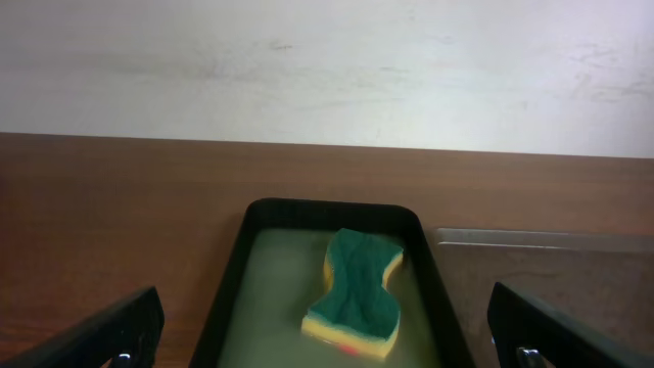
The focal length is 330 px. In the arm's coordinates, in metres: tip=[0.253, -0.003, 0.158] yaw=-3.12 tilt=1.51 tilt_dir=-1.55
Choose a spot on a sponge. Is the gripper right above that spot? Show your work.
Sponge: at (351, 320)
Where the gripper would land: below the image
Offset right in the image ~ 0.027 m
Offset up in the image ~ 0.104 m
Image right, in the arm's axes = (cos(yaw), sin(yaw)) = (cos(-3.12), sin(-3.12)) = (-1.000, -0.022)
Image up, in the arm's axes = (-sin(yaw), cos(yaw)) = (0.022, -1.000)
Move = offset right * image right + offset up * image up = 0.027 * (-1.000, -0.022) + 0.104 * (0.022, -1.000) = (-0.025, -0.105) m
New position = tip + move = (0.253, -0.003) + (-0.025, -0.105) = (0.228, -0.108) m
Distance to move = sqrt((-0.025)**2 + (-0.105)**2) = 0.108 m
Lined up (within 0.02 m)? 0.108 >= 0.02, so no
